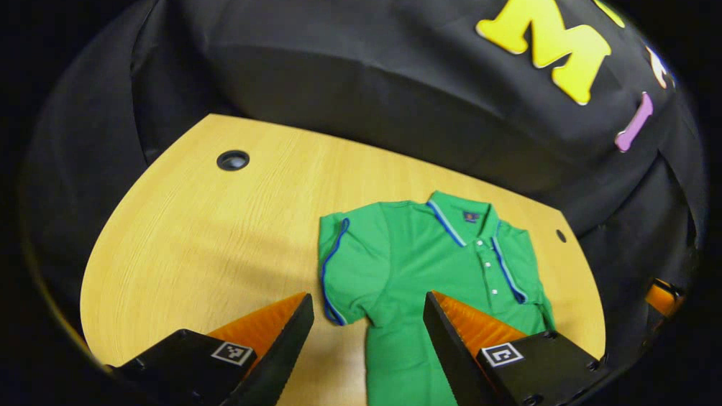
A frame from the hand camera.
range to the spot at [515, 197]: 51 cm.
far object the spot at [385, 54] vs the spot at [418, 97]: The spot at [418, 97].
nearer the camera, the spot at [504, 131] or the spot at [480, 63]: The spot at [480, 63].
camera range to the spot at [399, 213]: 35 cm.
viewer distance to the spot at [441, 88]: 35 cm.
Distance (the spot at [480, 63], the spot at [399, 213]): 35 cm.
